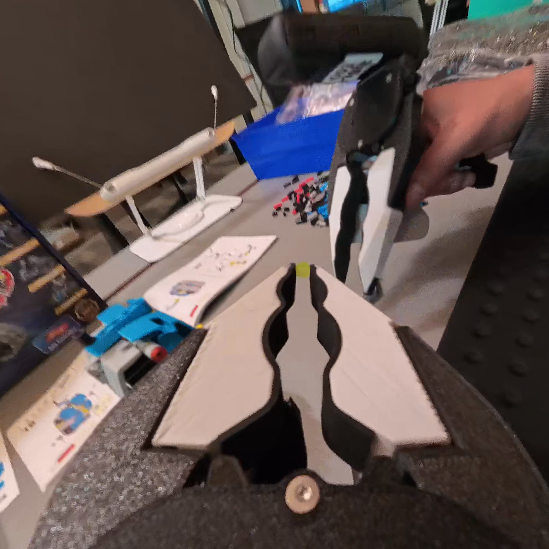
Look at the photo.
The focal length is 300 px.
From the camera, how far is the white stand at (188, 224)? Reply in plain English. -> About 647 millimetres.
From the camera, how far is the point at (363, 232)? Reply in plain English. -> About 225 millimetres.
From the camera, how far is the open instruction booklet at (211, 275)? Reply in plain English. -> About 437 millimetres.
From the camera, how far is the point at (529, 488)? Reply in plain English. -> About 48 millimetres.
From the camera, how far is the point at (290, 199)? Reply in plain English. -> About 563 millimetres.
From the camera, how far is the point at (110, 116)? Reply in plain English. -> About 518 millimetres.
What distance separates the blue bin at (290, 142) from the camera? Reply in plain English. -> Depth: 605 millimetres.
